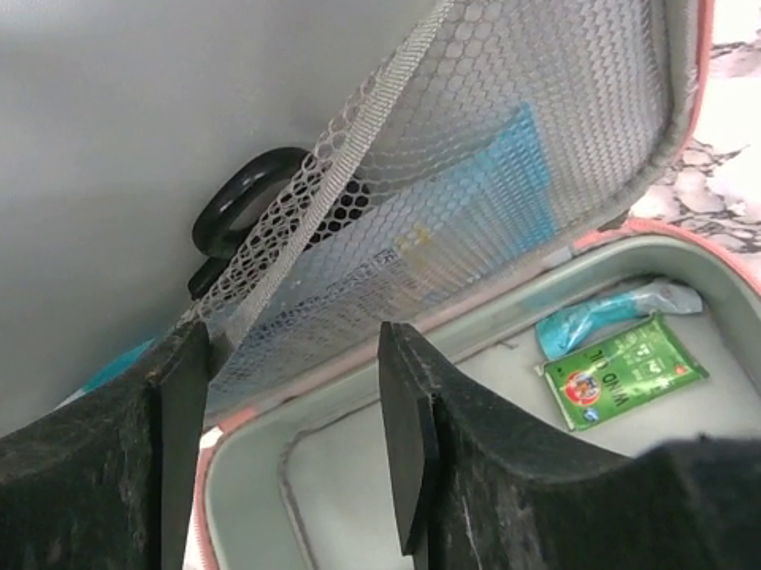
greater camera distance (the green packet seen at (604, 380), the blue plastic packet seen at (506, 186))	The green packet
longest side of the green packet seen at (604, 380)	5.9 centimetres
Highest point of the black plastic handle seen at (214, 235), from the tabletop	23.4 centimetres
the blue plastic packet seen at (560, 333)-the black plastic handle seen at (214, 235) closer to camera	The black plastic handle
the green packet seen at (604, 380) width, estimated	3.2 centimetres
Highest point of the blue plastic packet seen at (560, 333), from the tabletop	2.0 centimetres
